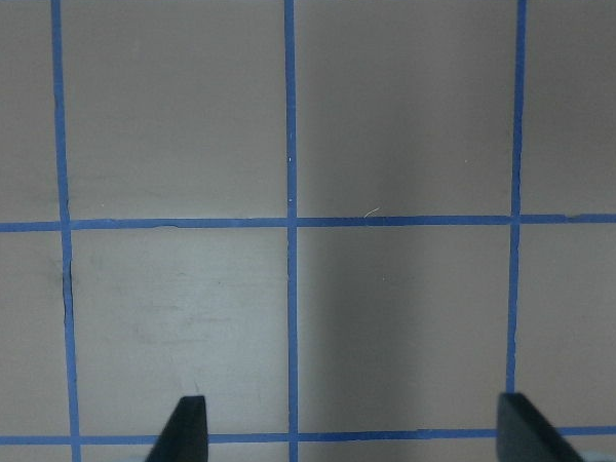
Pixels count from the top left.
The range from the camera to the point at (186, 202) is 0.507 meters.
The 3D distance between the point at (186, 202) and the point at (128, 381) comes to 0.206 meters.
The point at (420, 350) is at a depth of 0.520 meters.
